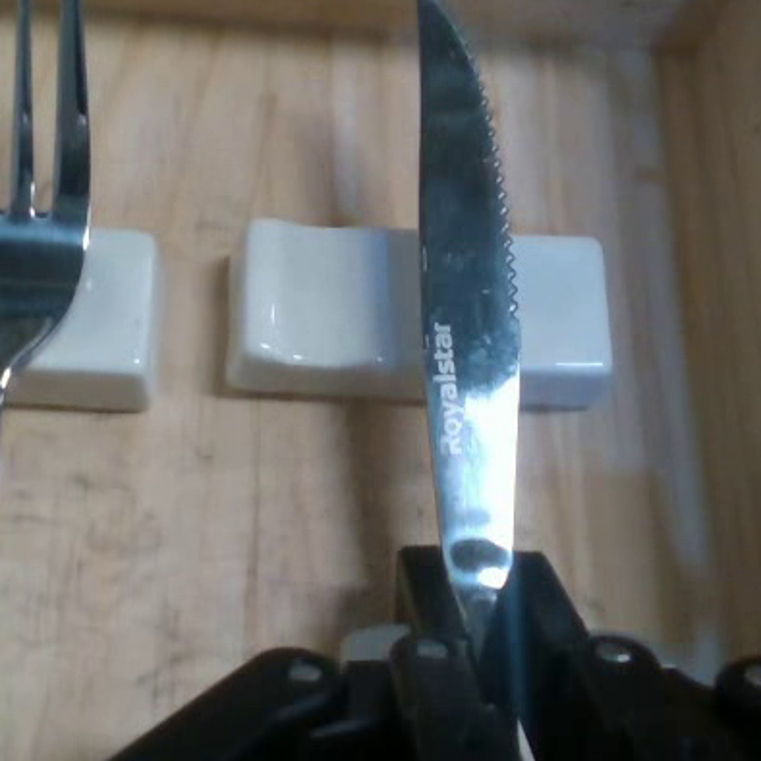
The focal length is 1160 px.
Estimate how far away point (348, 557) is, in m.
0.227
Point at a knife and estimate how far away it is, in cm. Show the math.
Location: (470, 329)
Edges: (421, 313), (514, 308)
Apparent size = √((514 − 421)² + (313 − 308)²) = 93 px
Physical size ≈ 1.5 cm
Distance from the camera = focal length × physical size / apparent size = 1160 × 1.5 / 93 = 18.7 cm
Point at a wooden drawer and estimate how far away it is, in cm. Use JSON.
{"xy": [174, 541], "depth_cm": 22.4}
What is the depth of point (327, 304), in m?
0.229
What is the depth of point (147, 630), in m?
0.218
